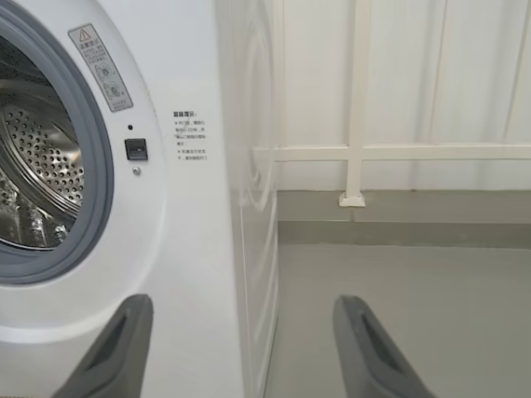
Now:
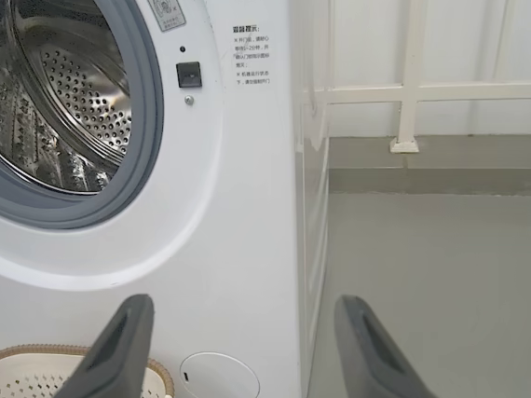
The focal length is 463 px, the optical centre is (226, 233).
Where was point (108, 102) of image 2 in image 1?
[68, 160]
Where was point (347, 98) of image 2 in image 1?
[298, 155]
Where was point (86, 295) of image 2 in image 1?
[40, 347]
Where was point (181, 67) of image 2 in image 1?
[129, 142]
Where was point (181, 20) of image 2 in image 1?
[128, 103]
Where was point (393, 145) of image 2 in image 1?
[341, 200]
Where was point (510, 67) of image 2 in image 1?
[445, 130]
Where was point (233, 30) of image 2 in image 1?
[173, 114]
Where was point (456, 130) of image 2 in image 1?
[400, 184]
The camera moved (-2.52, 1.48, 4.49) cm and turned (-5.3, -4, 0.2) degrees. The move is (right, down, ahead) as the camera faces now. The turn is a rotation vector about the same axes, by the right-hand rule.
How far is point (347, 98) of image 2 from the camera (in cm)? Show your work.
Same point in image 1: (298, 155)
Lens distortion: small
Corrected for the turn = (298, 155) rotated by (5.3, 4, -0.2) degrees = (333, 108)
Shift in x = 333 − 347 = -14 px
Pixels from centre = 333 − 226 = 107 px
Depth = (focal length × move right − pixels from centre × move ahead) ÷ shift = (463 × (-2.52) − 107 × 4.49) ÷ (-14) = (-1166.76 − 480.43) ÷ (-14) = -1647.19 ÷ (-14) = 117.7 cm
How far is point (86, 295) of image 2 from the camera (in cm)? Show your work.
Same point in image 1: (40, 347)
Lens distortion: small
Corrected for the turn = (40, 347) rotated by (5.3, 4, -0.2) degrees = (80, 301)
Shift in x = 80 − 86 = -6 px, too small to triangulate
Estimated depth ≈ 58.1 cm
